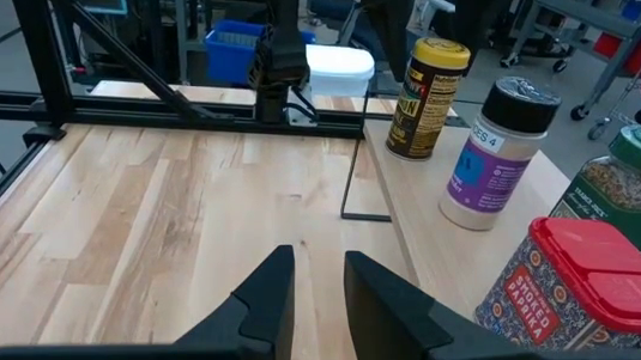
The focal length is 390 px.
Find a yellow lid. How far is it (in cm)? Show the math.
Location: (441, 53)
Opposite edges: (415, 48), (469, 57)
Size in the image = √((469 - 415)² + (57 - 48)²) = 55 px
Physical size ≈ 4.6 cm
Distance from the camera = focal length × physical size / size in the image = 390 × 4.6 / 55 = 32.6 cm
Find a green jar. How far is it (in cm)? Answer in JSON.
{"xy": [616, 190], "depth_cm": 23.3}
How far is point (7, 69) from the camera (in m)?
2.827
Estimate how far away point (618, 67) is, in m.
2.790
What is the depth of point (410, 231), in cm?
30.8
